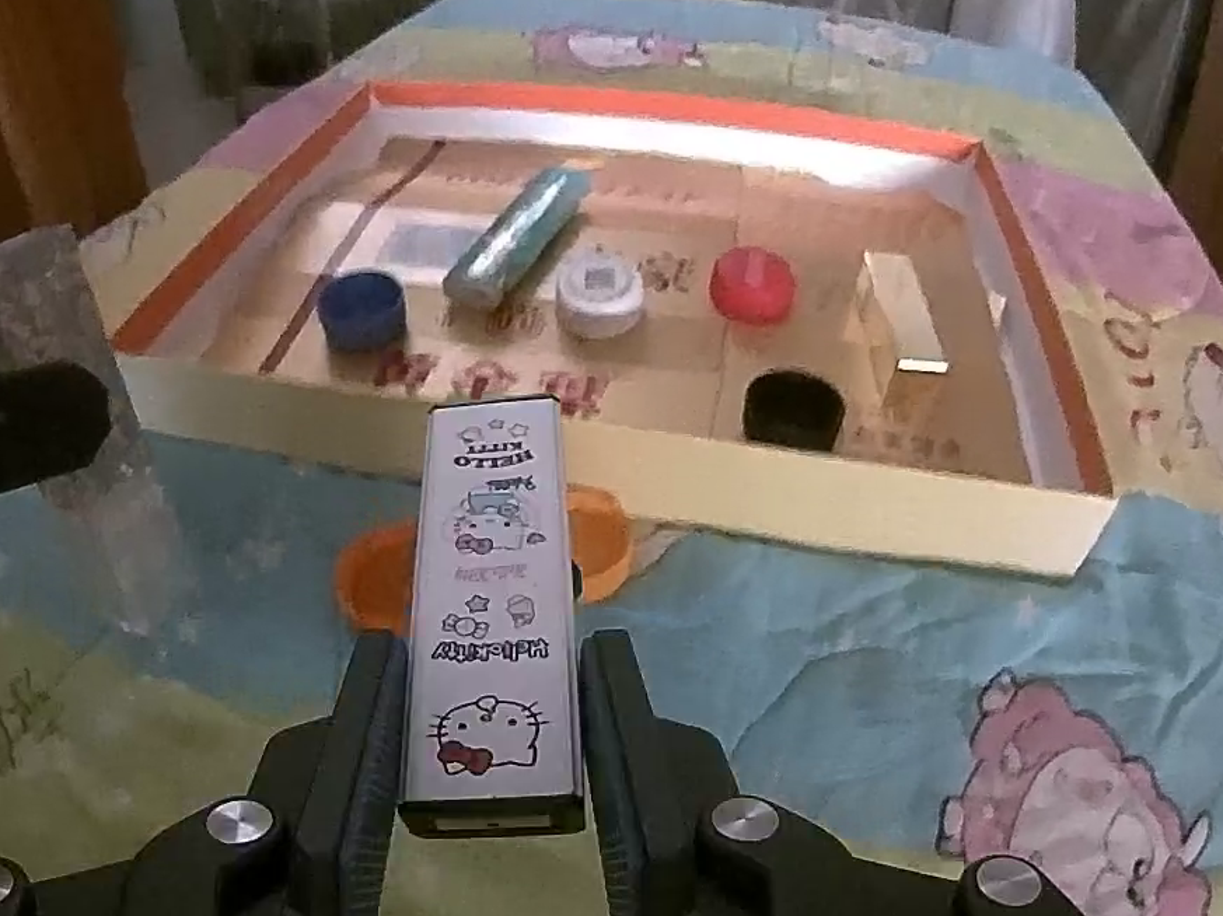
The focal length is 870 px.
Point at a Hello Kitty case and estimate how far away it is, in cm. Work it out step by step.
Pixel: (496, 625)
Endpoints: (414, 620), (573, 613)
Apparent size = sqrt((573 - 414)^2 + (620 - 613)^2) = 159 px
True size ≈ 2.3 cm
Depth = focal length * true size / apparent size = 870 * 2.3 / 159 = 12.6 cm
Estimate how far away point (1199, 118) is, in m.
0.79
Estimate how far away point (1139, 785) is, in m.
0.15
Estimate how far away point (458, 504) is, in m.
0.14
